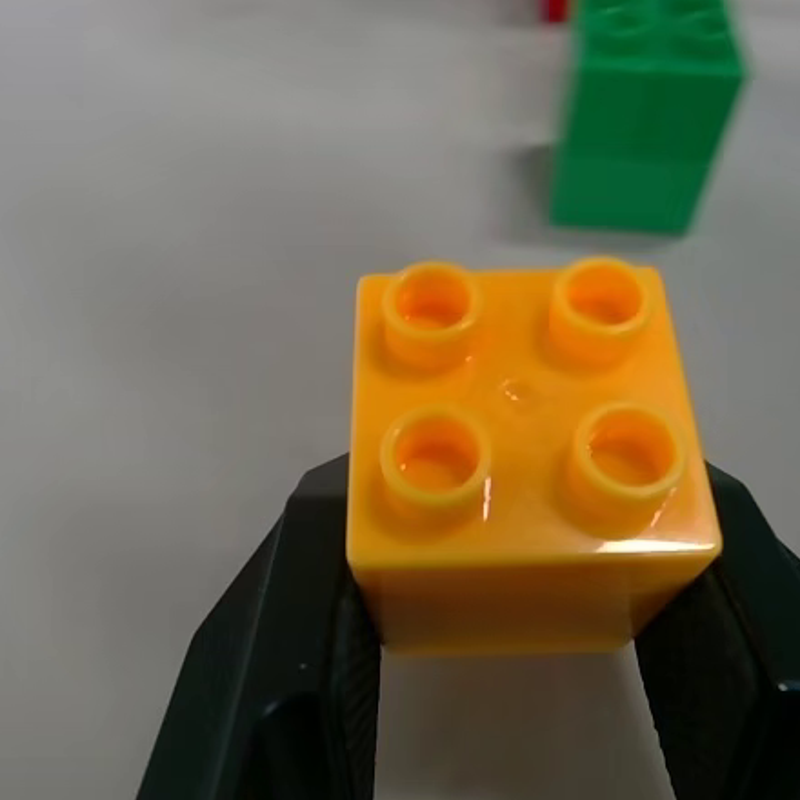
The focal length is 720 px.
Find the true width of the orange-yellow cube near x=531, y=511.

Somewhere near 3.4 cm.

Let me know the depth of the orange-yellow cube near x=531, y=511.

Around 6.7 cm.

